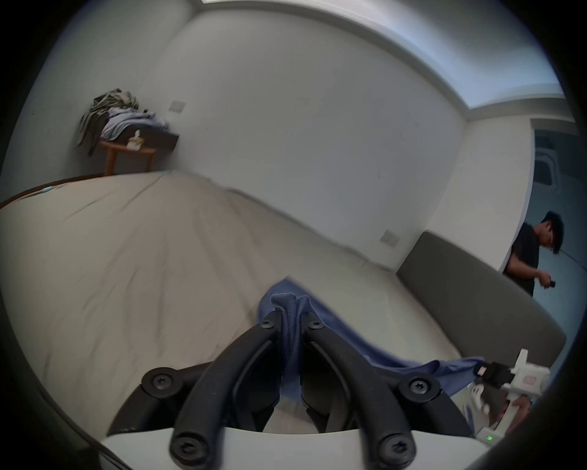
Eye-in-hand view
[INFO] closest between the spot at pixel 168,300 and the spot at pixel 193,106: The spot at pixel 168,300.
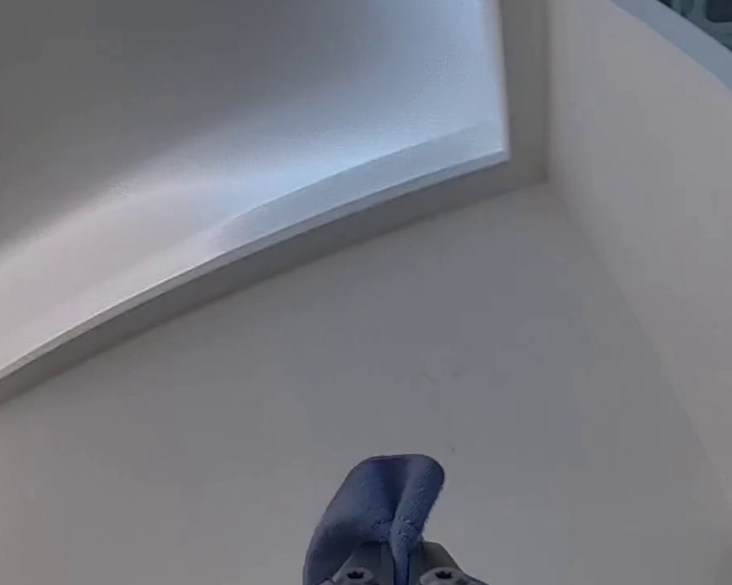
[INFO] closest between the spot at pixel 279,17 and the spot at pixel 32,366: The spot at pixel 279,17.
